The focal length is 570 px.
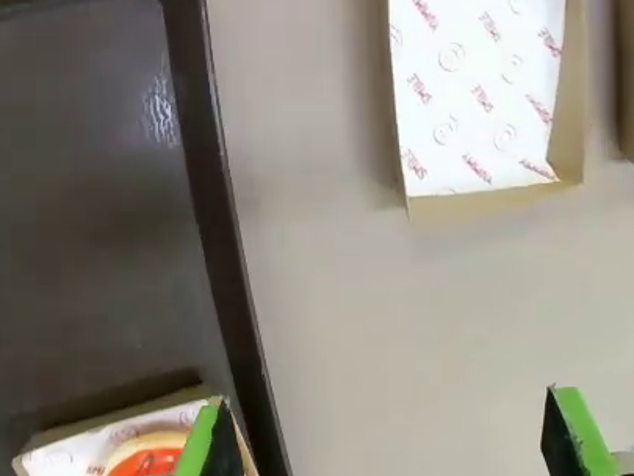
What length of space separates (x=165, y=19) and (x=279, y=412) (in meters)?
0.240

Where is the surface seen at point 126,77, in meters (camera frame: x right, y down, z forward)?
(-0.095, -0.078, 0.261)

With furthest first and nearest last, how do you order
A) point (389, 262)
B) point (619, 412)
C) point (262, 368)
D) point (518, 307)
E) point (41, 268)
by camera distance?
point (619, 412) → point (518, 307) → point (389, 262) → point (262, 368) → point (41, 268)

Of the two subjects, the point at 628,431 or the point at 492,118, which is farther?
the point at 628,431

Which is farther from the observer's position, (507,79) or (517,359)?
(517,359)

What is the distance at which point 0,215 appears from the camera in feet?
0.856

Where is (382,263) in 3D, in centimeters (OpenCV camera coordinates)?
(3.9, 1.6, 34.0)

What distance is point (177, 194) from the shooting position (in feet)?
0.942

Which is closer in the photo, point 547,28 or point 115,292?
point 115,292

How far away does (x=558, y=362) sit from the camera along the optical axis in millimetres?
420

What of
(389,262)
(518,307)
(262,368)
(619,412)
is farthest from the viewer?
(619,412)

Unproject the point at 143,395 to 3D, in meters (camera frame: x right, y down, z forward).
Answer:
(-0.103, 0.091, 0.314)

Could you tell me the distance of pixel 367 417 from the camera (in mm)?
373

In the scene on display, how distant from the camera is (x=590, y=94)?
352mm

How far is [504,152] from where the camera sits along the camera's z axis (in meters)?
0.343

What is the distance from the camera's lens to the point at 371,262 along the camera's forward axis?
33.7 cm

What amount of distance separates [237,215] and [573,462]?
0.665ft

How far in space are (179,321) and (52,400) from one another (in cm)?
9.2

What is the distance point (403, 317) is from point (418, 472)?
0.466 ft

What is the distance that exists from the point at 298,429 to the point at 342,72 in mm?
225

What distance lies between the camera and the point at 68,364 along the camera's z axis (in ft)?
0.968

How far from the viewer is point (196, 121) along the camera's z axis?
0.271 m

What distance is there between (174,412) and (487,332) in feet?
0.718
